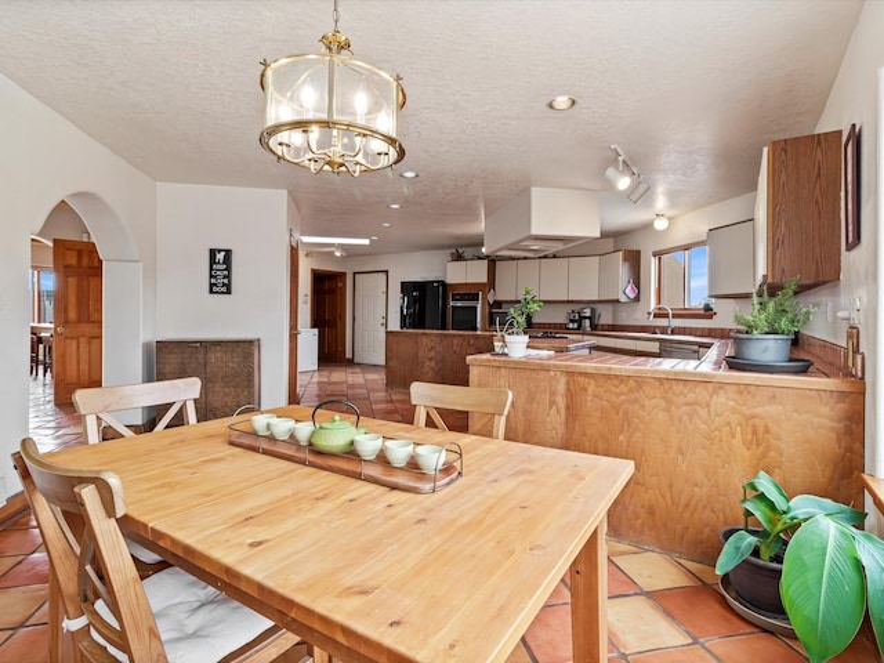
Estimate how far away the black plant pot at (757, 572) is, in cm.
173.1
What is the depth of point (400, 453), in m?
1.239
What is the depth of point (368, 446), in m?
1.293
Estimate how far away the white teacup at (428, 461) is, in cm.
119.6
